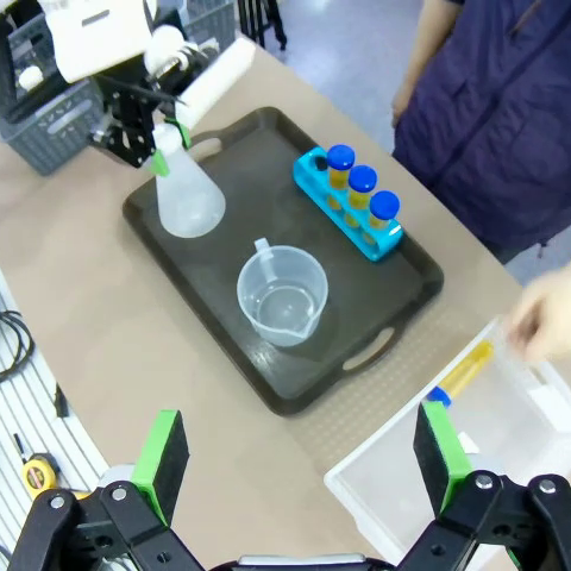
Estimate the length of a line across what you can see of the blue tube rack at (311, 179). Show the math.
Actual size ≈ 17.3 cm
Edges: (300, 157), (391, 249)
Size in pixels = √((391 - 300)² + (249 - 157)²) = 129 px
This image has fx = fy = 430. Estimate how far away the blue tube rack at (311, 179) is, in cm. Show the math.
Distance from the camera = focal length × actual size / size in pixels = 430 × 17.3 / 129 = 57.7 cm
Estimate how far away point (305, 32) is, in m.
1.956
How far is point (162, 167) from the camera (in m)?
0.411
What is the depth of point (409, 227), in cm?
59.7
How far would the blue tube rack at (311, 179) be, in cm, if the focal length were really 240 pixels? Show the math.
Distance from the camera = focal length × actual size / size in pixels = 240 × 17.3 / 129 = 32.2 cm
